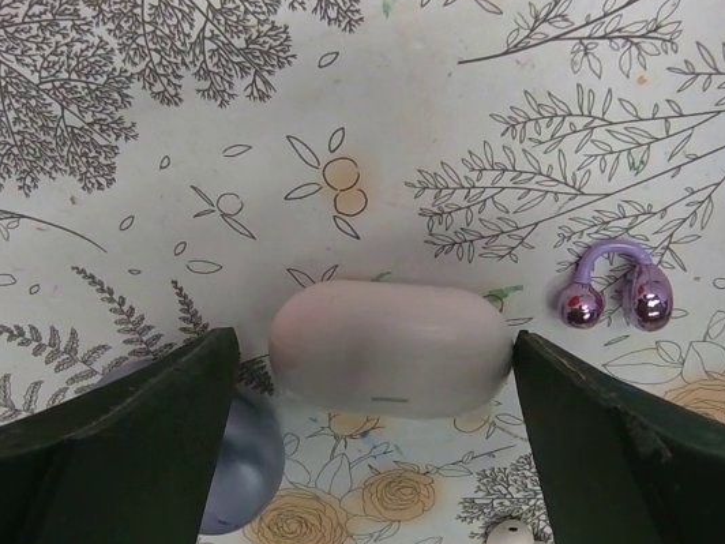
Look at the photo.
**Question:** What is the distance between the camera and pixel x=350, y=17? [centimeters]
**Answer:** The camera is 12.7cm from pixel x=350, y=17.

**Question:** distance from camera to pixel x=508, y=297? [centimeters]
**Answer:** 15.7cm.

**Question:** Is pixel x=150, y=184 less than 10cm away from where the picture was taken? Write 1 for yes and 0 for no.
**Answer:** 0

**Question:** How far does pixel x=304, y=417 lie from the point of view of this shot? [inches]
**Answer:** Approximately 7.0in.

